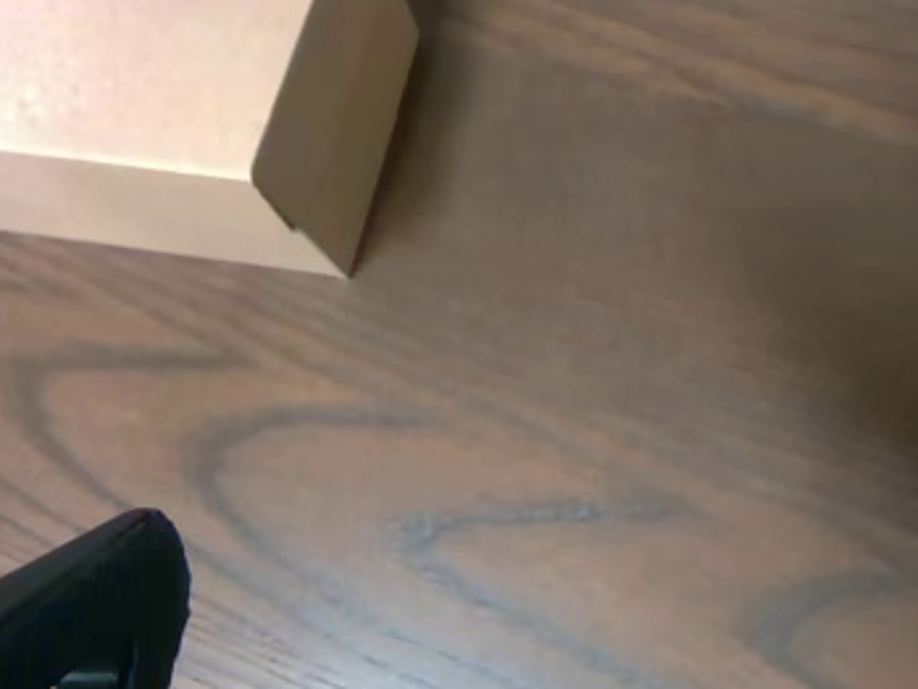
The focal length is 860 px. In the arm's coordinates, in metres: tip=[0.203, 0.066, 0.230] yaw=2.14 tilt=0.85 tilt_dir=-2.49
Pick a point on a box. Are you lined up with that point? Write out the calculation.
Box: pixel (103, 59)
Where the gripper would land if it went straight down: (647, 621)
Offset right in the image ≈ -0.187 m
Offset up in the image ≈ 0.180 m
Image right, in the arm's axes = (cos(yaw), sin(yaw)) = (cos(2.14), sin(2.14)) = (-0.539, 0.842)
Image up, in the arm's axes = (-sin(yaw), cos(yaw)) = (-0.842, -0.539)
Move = offset right * image right + offset up * image up = -0.187 * (-0.539, 0.842) + 0.180 * (-0.842, -0.539) = (-0.051, -0.254) m
Goal = tip + move = (0.203, 0.066) + (-0.051, -0.254) = (0.152, -0.188) m
Distance to move = sqrt((-0.051)^2 + (-0.254)^2) = 0.259 m
Lined up (within 0.02 m)? 0.259 >= 0.02, so no
